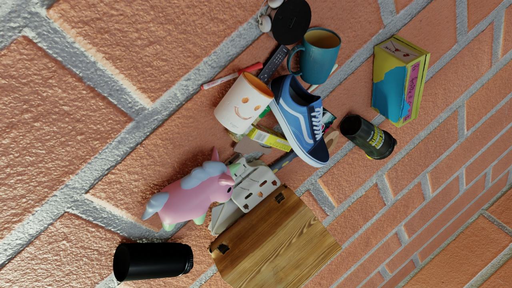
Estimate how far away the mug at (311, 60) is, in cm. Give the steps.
Edge pixels: (331, 30), (302, 80)
Actual size across the line of sight ≈ 12.7 cm
Size in pixels = √((331 - 302)² + (80 - 30)²) = 58 px
Focal length ≈ 370 px
Distance = focal length · actual size / size in pixels = 370 · 12.7 / 58 = 81.0 cm
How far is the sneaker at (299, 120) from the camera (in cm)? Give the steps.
Edge pixels: (279, 76), (326, 164)
Actual size across the line of sight ≈ 22.2 cm
Size in pixels = √((326 - 279)² + (164 - 76)²) = 100 px
Distance = focal length · actual size / size in pixels = 370 · 22.2 / 100 = 82.1 cm
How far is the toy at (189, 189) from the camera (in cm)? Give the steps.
Edge pixels: (162, 226), (238, 166)
Actual size across the line of sight ≈ 21.9 cm
Size in pixels = √((238 - 162)² + (226 - 166)²) = 97 px
Distance = focal length · actual size / size in pixels = 370 · 21.9 / 97 = 83.5 cm
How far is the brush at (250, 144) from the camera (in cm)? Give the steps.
Edge pixels: (240, 140), (268, 154)
Actual size across the line of sight ≈ 7.9 cm
Size in pixels = √((268 - 240)² + (154 - 140)²) = 31 px
Distance = focal length · actual size / size in pixels = 370 · 7.9 / 31 = 94.3 cm
